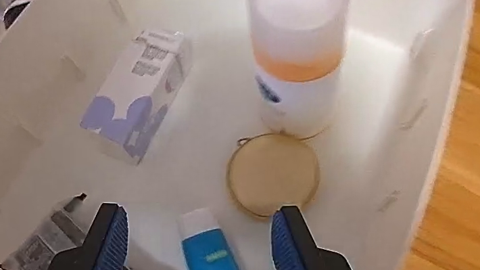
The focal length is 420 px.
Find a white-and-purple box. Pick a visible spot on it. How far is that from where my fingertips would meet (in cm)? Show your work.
Where the fingertips would meet: at (203, 225), depth ≈ 12.9 cm
White-and-purple box: at (140, 98), depth ≈ 25.0 cm
Ahead = object depth - fingertip depth = 25.0 - 12.9 = 12.1 cm
Right of the fingertips ≈ -3.7 cm
Down from the fingertips ≈ -4.4 cm
Distance = √(ahead² + right² + down²) = √(12.1² + (-3.7)² + (-4.4)²) = 13.4 cm
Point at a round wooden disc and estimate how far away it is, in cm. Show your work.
Position in the image: (272, 175)
Edge pixels: (228, 189), (317, 156)
Size in pixels = √((317 - 228)² + (189 - 156)²) = 95 px
Real size ≈ 5.5 cm
Depth = focal length × real size / size in pixels = 420 × 5.5 / 95 = 24.3 cm
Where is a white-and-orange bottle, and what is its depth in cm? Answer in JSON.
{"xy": [297, 45], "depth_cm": 17.4}
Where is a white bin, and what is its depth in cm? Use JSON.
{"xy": [451, 82], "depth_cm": 16.7}
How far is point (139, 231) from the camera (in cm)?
24.6
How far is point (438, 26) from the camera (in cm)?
23.0
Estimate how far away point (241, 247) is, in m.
0.230
